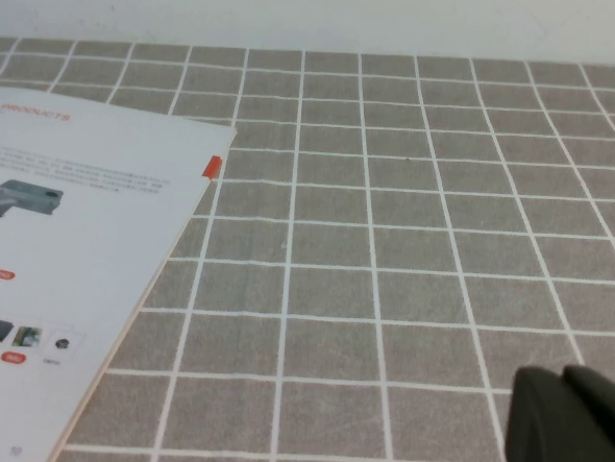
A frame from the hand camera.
Q: Say which is more distant from the camera: the spot at (x=239, y=249) or the spot at (x=370, y=399).
A: spot at (x=239, y=249)
Q: Compute the depth of the spot at (x=71, y=441) in camera coordinates. (in inches) Roughly is fine. Number only.
A: 10
Q: Find the distance between the spot at (x=512, y=29) and the camera. (in inches) Roughly is fine. Number only.
A: 22
Q: What's the spatial distance between the spot at (x=403, y=445) and the spot at (x=71, y=441) in inches? Roughly is fine. Number only.
A: 5
Q: What depth does the camera see the spot at (x=403, y=445) at in inches? Roughly is fine. Number only.
A: 11
Q: How far off is the spot at (x=27, y=423) from whoever took this picture in inches? Roughly is fine. Number only.
A: 10
Q: The spot at (x=239, y=249) from the spot at (x=370, y=399), distance in inches? Roughly is fine. Number only.
A: 5
